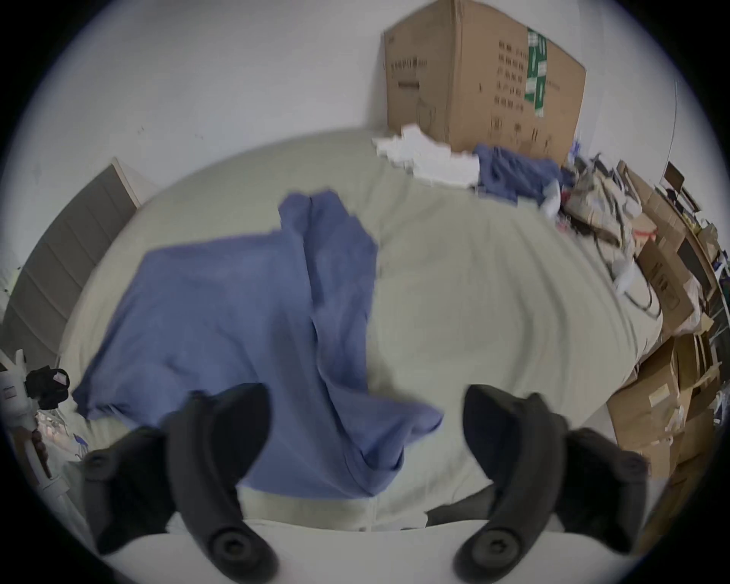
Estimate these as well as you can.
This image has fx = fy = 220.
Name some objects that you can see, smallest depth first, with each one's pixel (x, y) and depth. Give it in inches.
- dark blue cloth: [287, 310], 9.4 in
- dark blue cloth: [504, 173], 15.5 in
- white cloth: [430, 162], 16.3 in

